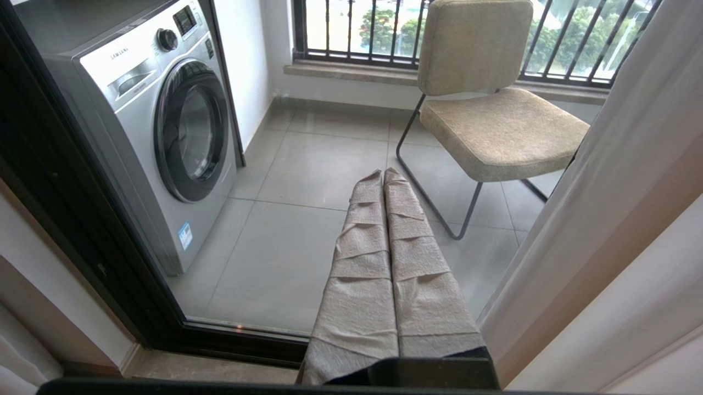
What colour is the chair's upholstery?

The chair's upholstery is beige.

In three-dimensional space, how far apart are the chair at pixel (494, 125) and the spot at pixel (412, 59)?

0.72 metres

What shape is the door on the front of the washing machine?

The washing machine's door is round.

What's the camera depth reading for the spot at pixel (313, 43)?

1.87 metres

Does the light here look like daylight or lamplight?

It looks like daylight coming in through the window.

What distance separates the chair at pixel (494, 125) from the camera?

1.37 metres

